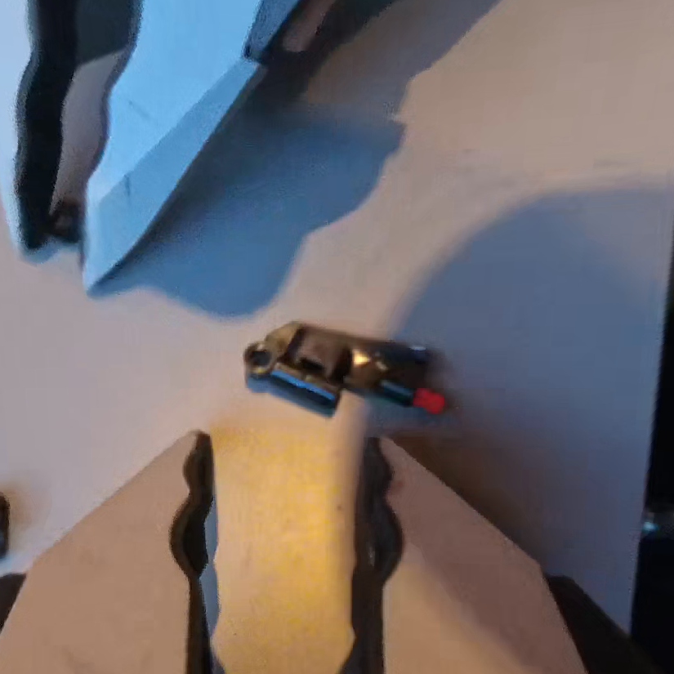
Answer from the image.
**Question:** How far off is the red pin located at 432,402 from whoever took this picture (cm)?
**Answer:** 15.5

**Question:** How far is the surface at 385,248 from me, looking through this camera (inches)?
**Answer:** 7.1

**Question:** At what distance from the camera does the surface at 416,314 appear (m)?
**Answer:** 0.173

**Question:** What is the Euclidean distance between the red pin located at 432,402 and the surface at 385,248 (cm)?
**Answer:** 4.6

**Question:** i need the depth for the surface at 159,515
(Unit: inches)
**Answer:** 3.9

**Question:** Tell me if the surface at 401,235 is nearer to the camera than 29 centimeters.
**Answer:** Yes

